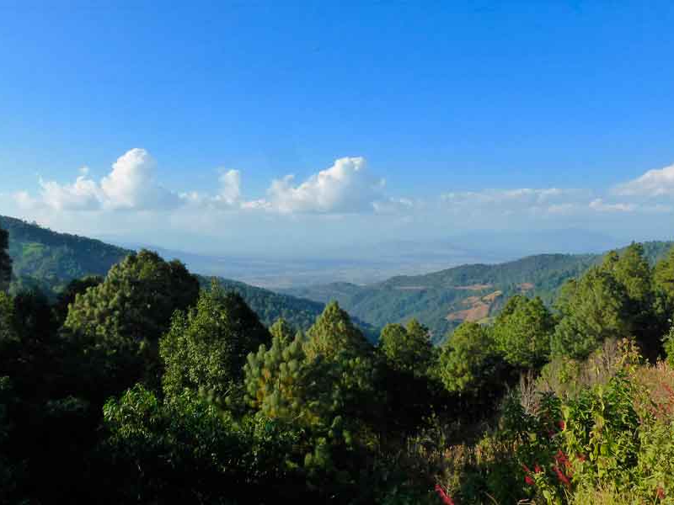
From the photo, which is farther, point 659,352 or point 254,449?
point 659,352

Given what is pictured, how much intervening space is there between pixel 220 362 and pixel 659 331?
29116 mm

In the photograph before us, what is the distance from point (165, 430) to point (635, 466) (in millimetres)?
6343

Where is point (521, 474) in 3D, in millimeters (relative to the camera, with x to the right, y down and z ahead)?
(2304, 2791, 5466)

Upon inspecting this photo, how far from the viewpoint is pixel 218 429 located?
713 cm

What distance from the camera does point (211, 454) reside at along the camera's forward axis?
6.70m

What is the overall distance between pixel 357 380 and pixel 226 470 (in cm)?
891

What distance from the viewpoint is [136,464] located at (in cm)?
632

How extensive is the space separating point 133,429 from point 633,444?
266 inches

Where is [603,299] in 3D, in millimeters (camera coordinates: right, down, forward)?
(15943, 2820, 26287)

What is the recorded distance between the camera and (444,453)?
8.49 m

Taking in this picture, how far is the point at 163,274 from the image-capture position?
2199cm

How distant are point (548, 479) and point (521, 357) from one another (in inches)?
988

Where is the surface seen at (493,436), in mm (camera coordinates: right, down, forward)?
(2889, 3421, 8056)

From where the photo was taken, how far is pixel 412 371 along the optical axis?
26.1 meters

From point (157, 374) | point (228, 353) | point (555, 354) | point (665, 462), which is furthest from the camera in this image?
point (555, 354)

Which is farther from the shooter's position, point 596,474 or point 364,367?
point 364,367

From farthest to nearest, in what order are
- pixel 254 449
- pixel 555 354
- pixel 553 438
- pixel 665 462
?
pixel 555 354 > pixel 254 449 > pixel 553 438 > pixel 665 462

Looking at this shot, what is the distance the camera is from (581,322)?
26379 millimetres

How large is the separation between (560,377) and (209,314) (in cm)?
996

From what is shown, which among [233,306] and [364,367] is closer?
[233,306]

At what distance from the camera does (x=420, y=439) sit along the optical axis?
1239 cm

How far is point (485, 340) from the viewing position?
90.6 ft
